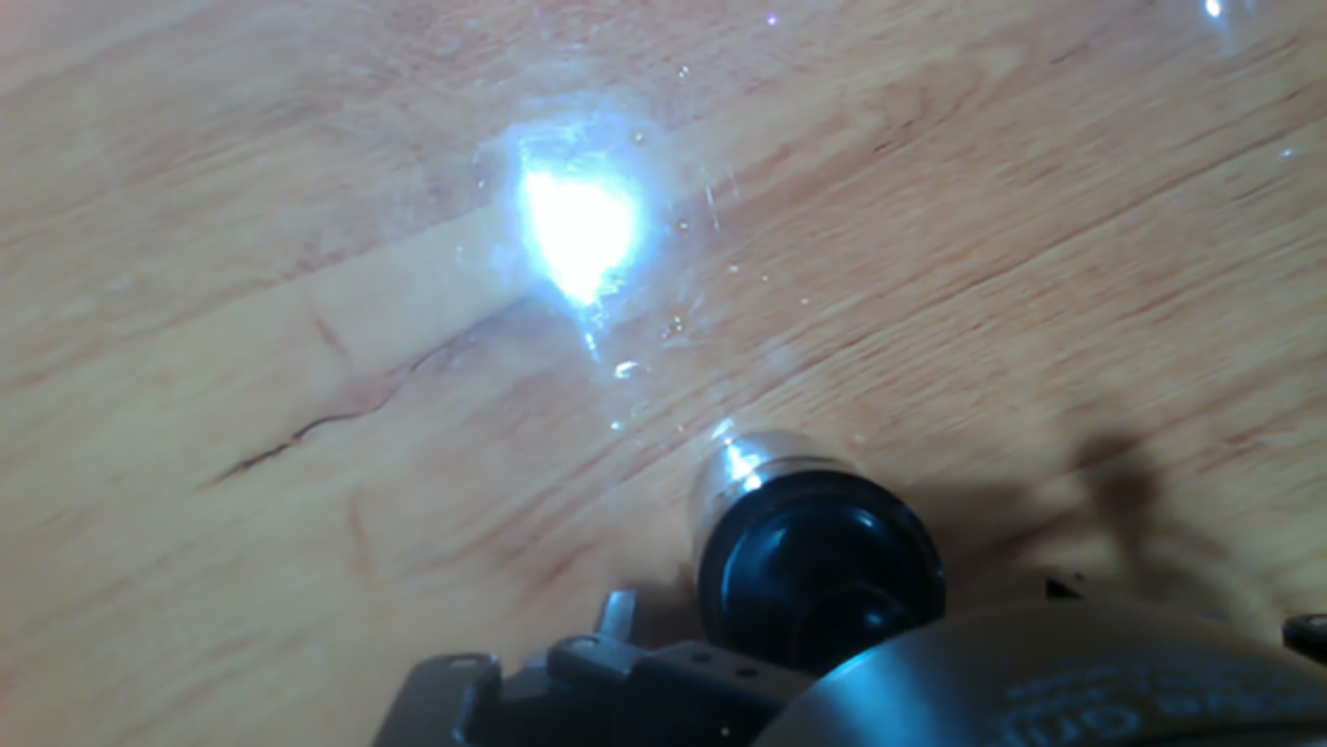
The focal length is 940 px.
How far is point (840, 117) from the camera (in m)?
0.351
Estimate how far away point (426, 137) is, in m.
0.349
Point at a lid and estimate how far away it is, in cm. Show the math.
Pixel: (822, 569)
Edges: (703, 623), (917, 518)
Size in the image = √((917 - 703)² + (623 - 518)²) = 238 px
Actual size ≈ 6.1 cm
Distance from the camera = focal length · actual size / size in the image = 940 · 6.1 / 238 = 24.1 cm
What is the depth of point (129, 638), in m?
0.353
